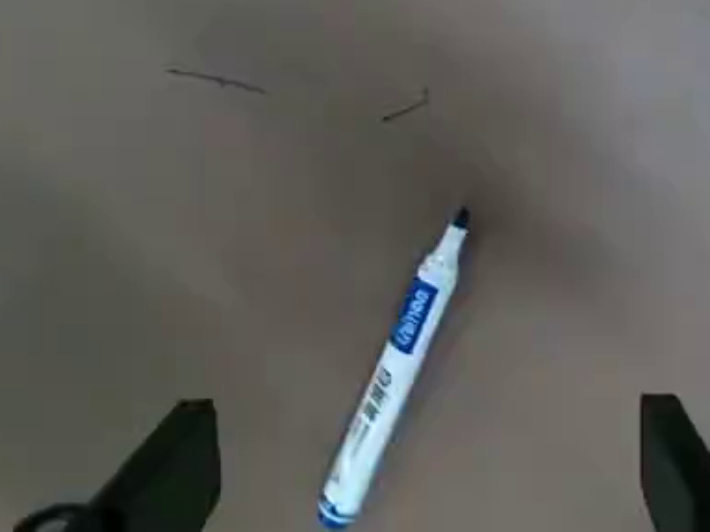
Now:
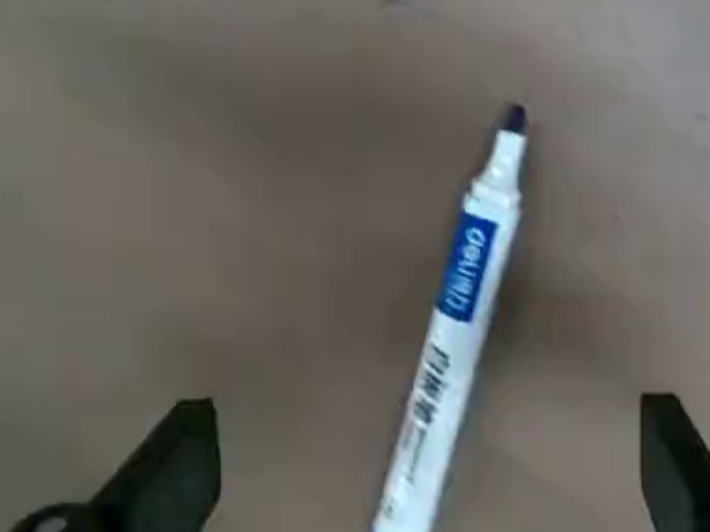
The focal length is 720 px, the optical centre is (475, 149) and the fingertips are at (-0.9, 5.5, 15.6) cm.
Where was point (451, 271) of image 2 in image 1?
[401, 317]
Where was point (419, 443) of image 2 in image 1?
[364, 434]
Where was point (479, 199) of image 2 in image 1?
[427, 270]
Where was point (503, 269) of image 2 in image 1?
[439, 319]
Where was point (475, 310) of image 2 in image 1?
[415, 346]
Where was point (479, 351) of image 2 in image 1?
[415, 374]
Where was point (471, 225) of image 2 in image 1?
[420, 287]
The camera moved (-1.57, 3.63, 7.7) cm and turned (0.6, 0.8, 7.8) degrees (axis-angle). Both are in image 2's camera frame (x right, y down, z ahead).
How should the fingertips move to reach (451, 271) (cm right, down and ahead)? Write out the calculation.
In image 1: (401, 317)
Lens distortion: small
Corrected for the turn = (401, 317) rotated by (-0.6, -0.8, -7.8) degrees = (415, 334)
Disparity in y = 334 − 271 = 63 px
Pixels from centre = 334 − 149 = 185 px
Depth = (focal length × move down − pixels from centre × move ahead) ÷ disparity = (720 × 3.63 − 185 × 7.7) ÷ 63 = (2613.6 − 1424.5) ÷ 63 = 1189.1 ÷ 63 = 18.9 cm
Right of the camera = (x − centre x) × depth ÷ focal length = (451 − 475) × 18.9 ÷ 720 = -0.6 cm
Down from the camera = (y − centre y) × depth ÷ focal length = (271 − 149) × 18.9 ÷ 720 = 3.2 cm
From the fingertips = (right, down, depth) − fingertips = (-0.6, 3.2, 18.9) − (-0.9, 5.5, 15.6) = (0.3, -2.3, 3.3) cm
Between the fingers? no
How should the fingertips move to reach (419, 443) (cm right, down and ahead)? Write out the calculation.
In image 1: (364, 434)
Lens distortion: small
Corrected for the turn = (364, 434) rotated by (-0.6, -0.8, -7.8) degrees = (394, 456)
Disparity in x = 394 − 419 = -25 px
Pixels from centre = 394 − 475 = -81 px
Depth = (focal length × move right − pixels from centre × move ahead) ÷ disparity = (720 × (-1.57) − (-81) × 7.7) ÷ (-25) = (-1130.4 − (-623.7)) ÷ (-25) = -506.7 ÷ (-25) = 20.3 cm
Right of the camera = (x − centre x) × depth ÷ focal length = (419 − 475) × 20.3 ÷ 720 = -1.6 cm
Down from the camera = (y − centre y) × depth ÷ focal length = (443 − 149) × 20.3 ÷ 720 = 8.3 cm
From the fingertips = (right, down, depth) − fingertips = (-1.6, 8.3, 20.3) − (-0.9, 5.5, 15.6) = (-0.7, 2.8, 4.7) cm
Between the fingers? no
